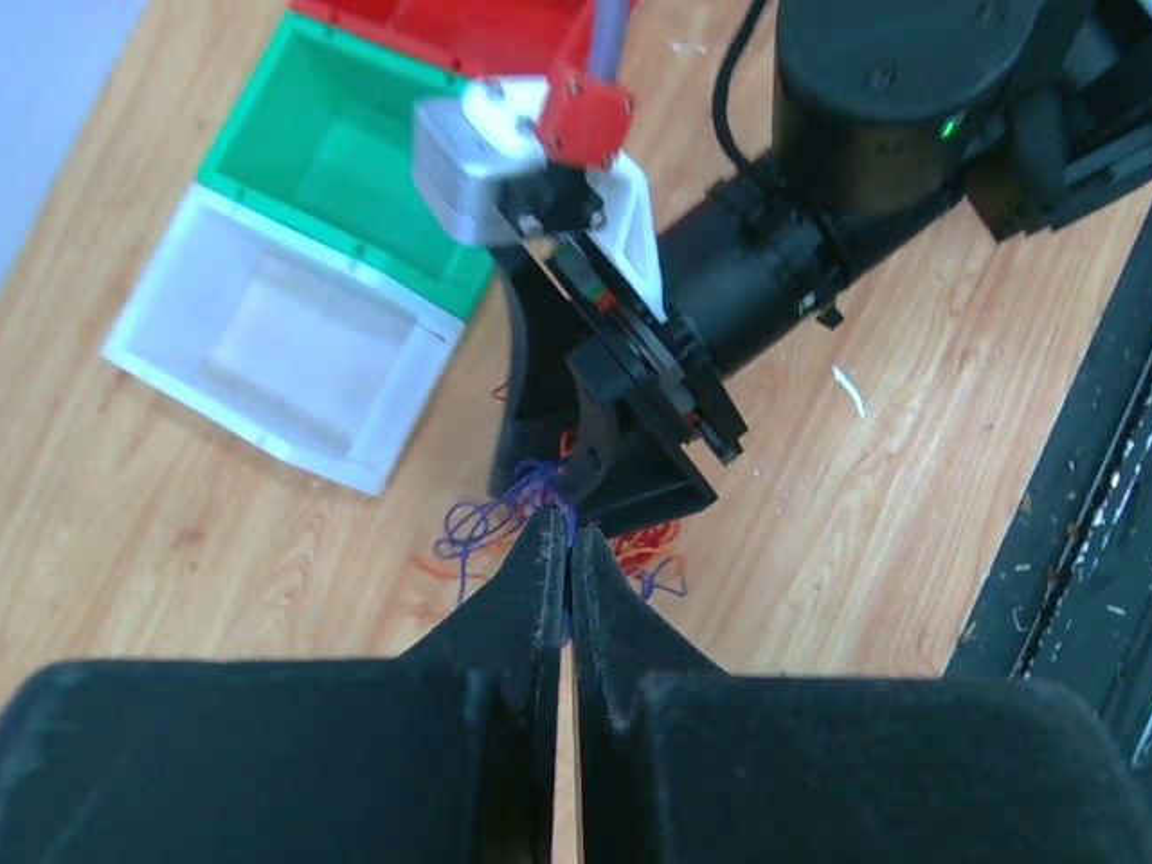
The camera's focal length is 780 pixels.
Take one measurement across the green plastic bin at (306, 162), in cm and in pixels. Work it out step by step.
Actual size ≈ 12.2 cm
Edge pixels: (333, 248), (428, 65)
Size in pixels = √((428 − 333)² + (248 − 65)²) = 206 px
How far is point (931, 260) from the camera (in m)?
0.464
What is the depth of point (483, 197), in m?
0.194
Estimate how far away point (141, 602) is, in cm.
52.8
